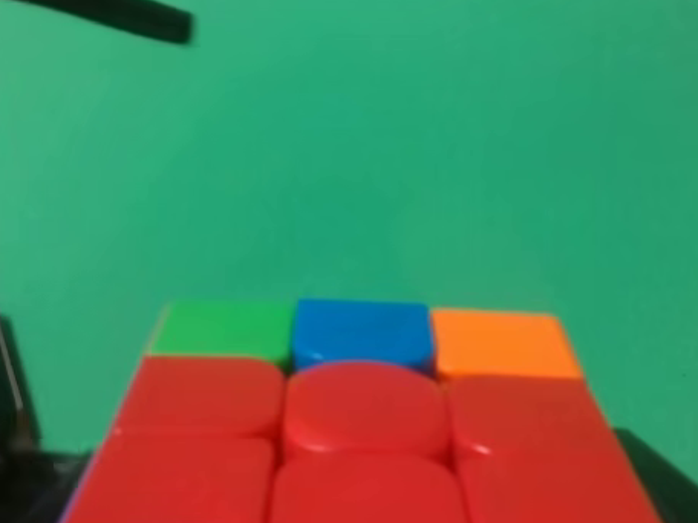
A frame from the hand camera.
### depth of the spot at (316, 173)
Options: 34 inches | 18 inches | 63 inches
18 inches

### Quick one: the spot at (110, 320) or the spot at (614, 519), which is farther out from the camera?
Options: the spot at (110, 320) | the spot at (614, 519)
the spot at (110, 320)

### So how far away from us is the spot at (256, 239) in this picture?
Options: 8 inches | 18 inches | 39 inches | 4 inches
18 inches

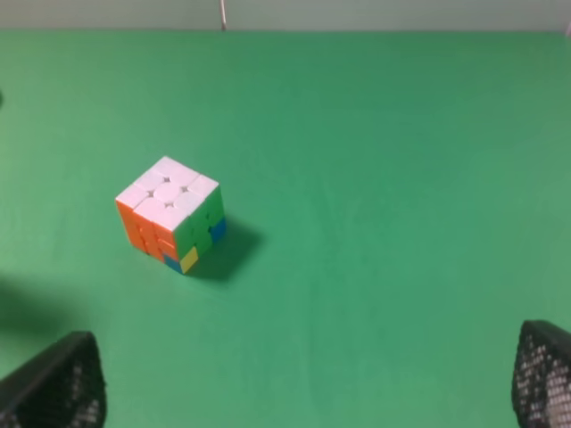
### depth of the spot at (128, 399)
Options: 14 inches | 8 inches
14 inches

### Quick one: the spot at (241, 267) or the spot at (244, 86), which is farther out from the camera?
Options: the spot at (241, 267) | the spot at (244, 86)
the spot at (244, 86)

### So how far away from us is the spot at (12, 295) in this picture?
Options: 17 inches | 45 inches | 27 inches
17 inches

